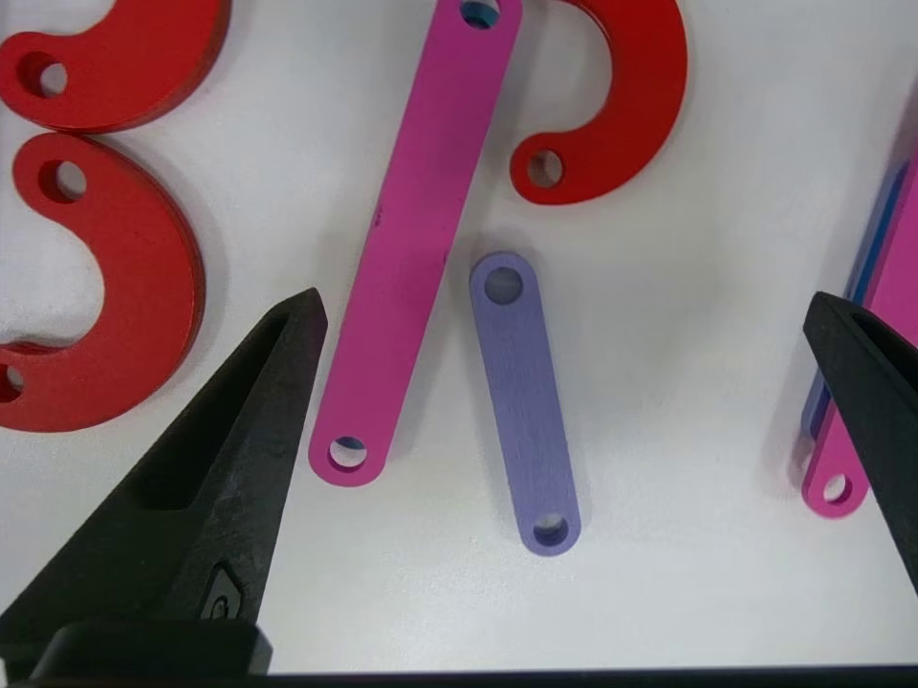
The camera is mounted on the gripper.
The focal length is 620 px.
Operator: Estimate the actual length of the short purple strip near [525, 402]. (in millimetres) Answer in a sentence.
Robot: At its longest, the short purple strip near [525, 402] measures roughly 87 mm.
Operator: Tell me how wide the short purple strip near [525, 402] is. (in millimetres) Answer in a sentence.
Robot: A grasp on the short purple strip near [525, 402] requires a jaw opening of about 18 mm.
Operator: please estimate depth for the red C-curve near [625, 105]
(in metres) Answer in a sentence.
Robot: The red C-curve near [625, 105] appears at a camera distance of 0.156 m.
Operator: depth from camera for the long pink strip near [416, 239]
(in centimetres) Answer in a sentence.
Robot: Looking through the camera, the long pink strip near [416, 239] is about 15.3 cm away.
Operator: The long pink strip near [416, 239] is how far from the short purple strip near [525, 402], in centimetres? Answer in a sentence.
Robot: The distance from the short purple strip near [525, 402] to the long pink strip near [416, 239] is 5.2 cm.
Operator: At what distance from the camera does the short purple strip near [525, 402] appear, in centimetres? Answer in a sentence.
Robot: The z-distance from the camera to the short purple strip near [525, 402] is 16.7 cm.
